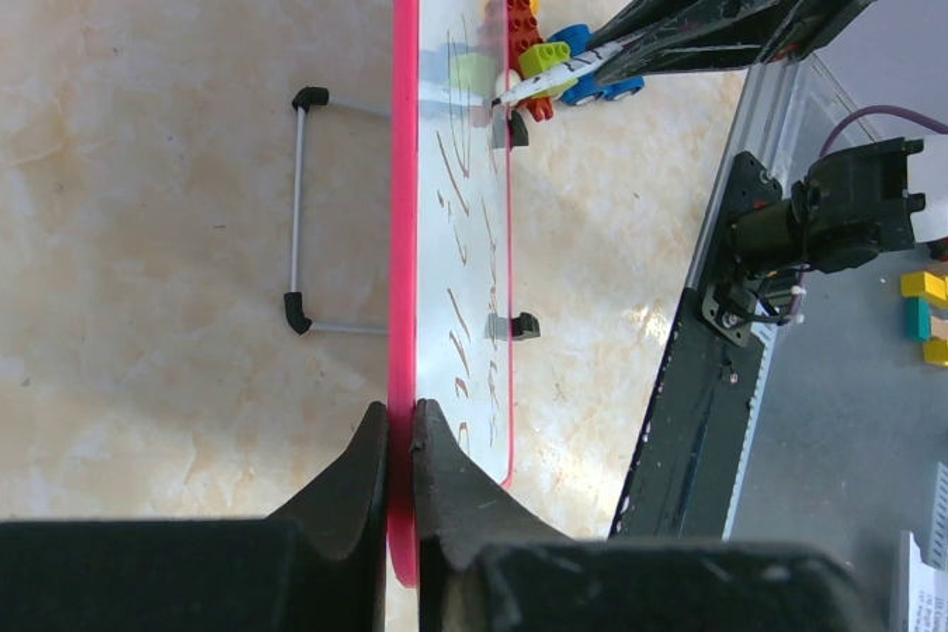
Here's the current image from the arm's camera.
distance gripper fingertips→the whiteboard seen at (405, 211)? Reply in plain English.
Answer:
0.049 m.
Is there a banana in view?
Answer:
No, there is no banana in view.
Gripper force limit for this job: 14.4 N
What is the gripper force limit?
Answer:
14.4 N
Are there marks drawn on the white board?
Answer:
Yes, there are thin brownish marks on it.
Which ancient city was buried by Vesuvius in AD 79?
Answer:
Pompeii
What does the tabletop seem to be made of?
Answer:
Marble or a marble-look material
